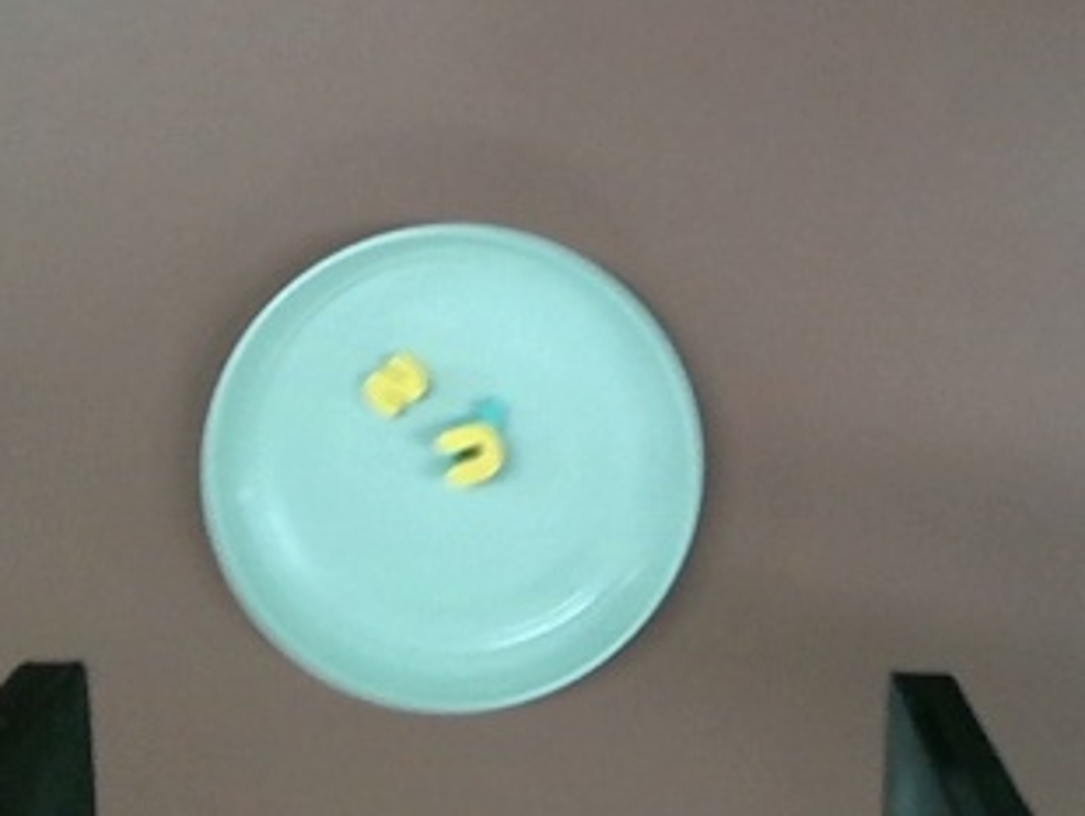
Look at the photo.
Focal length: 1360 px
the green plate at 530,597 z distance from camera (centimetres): 56.5
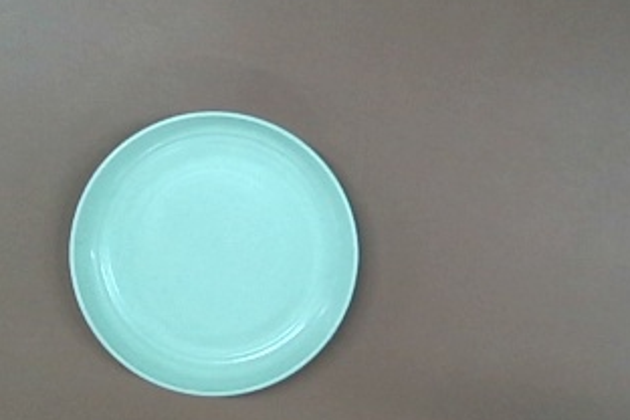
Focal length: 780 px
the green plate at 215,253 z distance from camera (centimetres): 56.0
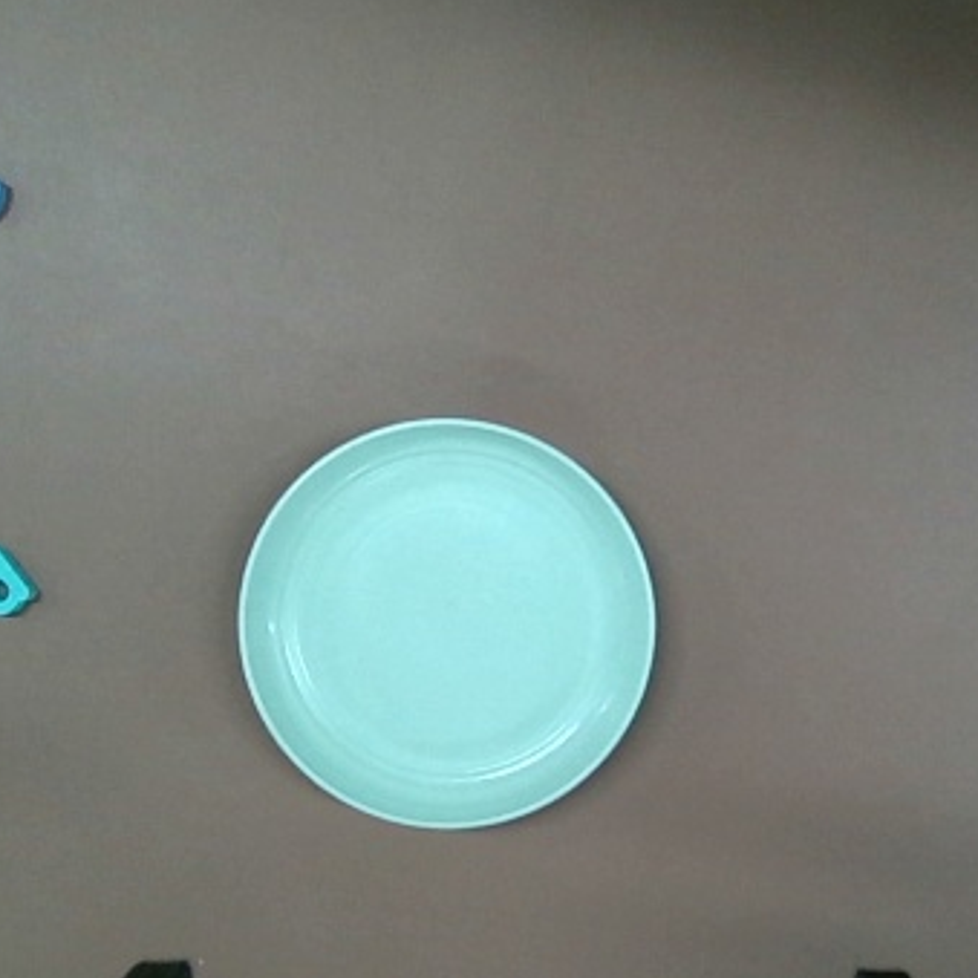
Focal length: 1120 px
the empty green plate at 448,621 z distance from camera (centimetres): 55.4
